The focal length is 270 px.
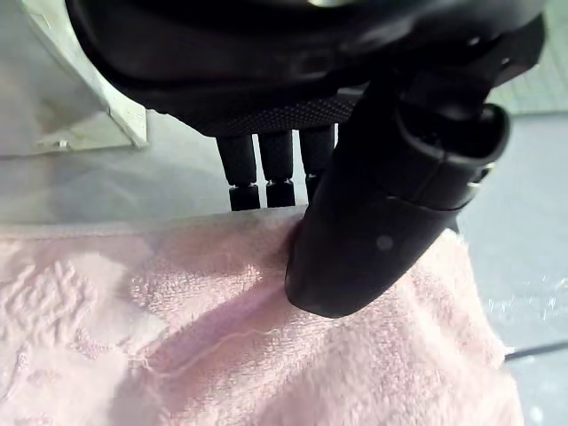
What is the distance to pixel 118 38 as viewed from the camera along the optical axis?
1.74 inches

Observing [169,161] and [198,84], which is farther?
[169,161]

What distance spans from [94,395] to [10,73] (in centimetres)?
18.3

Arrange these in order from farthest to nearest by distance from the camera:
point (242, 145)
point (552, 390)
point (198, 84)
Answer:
point (552, 390) → point (242, 145) → point (198, 84)

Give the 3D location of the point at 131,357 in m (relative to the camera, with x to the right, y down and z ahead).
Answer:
(-0.082, 0.066, 0.131)

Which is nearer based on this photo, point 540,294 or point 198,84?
point 198,84

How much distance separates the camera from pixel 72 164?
21.5 cm

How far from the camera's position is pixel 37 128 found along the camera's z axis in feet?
0.65

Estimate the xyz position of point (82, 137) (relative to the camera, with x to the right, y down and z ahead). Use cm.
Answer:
(-16.9, -6.7, 21.0)

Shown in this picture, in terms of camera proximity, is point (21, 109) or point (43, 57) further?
point (21, 109)

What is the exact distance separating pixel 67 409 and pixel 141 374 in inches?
1.78

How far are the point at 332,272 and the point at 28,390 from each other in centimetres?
17.0

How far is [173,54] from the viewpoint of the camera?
0.150 feet

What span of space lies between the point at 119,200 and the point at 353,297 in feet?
0.68

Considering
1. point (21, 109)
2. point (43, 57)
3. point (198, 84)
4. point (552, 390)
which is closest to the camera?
point (198, 84)

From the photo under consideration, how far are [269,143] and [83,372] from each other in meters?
0.15

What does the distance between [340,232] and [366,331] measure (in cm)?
7.2

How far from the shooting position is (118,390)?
0.13 metres

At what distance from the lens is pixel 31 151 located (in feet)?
0.70

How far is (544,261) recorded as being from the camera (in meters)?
0.26

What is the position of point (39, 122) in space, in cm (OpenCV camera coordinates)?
(-18.8, -7.2, 19.3)

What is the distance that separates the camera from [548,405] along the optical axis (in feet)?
0.73

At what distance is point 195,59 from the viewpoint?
0.05 m
